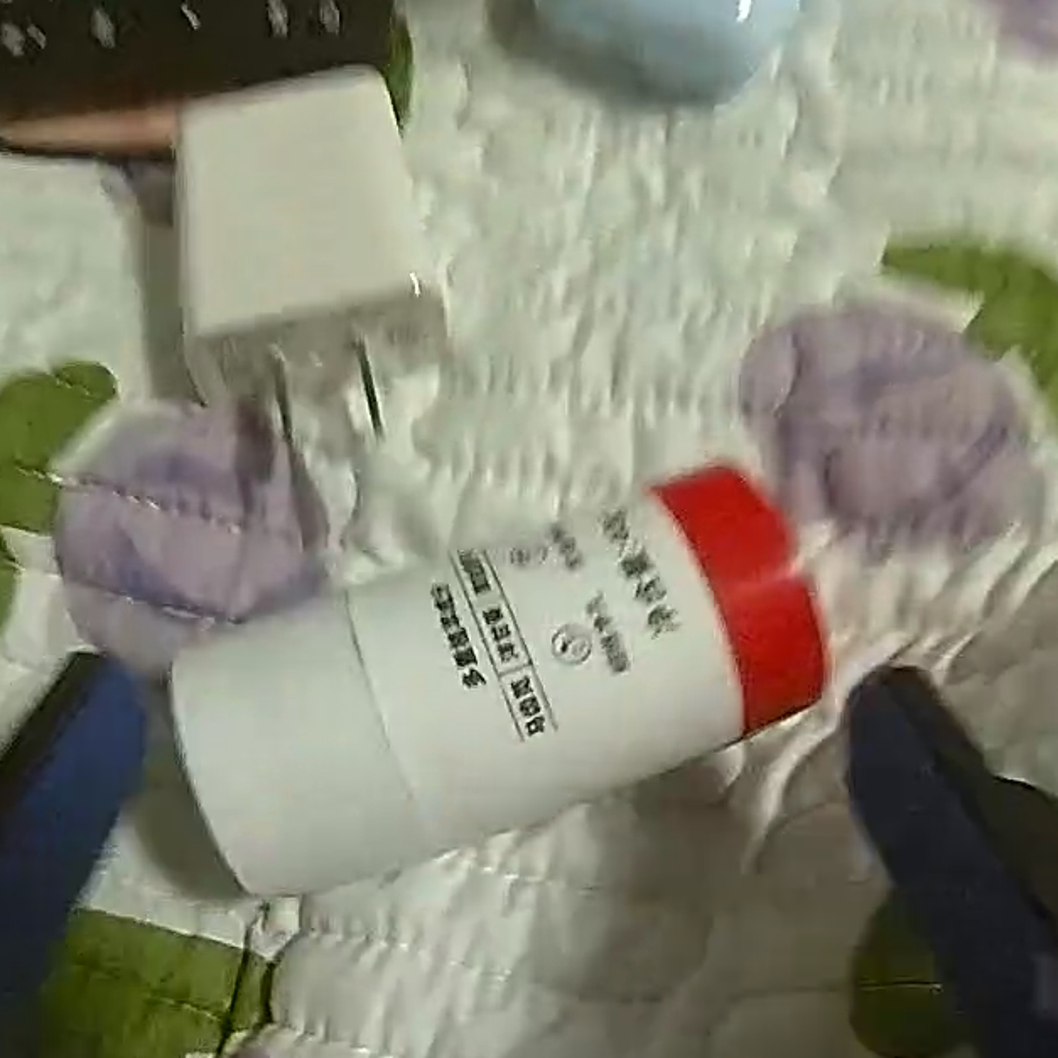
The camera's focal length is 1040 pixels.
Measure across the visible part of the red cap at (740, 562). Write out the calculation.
True size: about 3.1 cm
Endpoints: (704, 468), (797, 709)
Size in the image = sqrt((797 - 704)^2 + (709 - 468)^2) = 258 px
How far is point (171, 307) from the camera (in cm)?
16.4
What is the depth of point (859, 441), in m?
0.148
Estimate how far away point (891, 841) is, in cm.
9.3
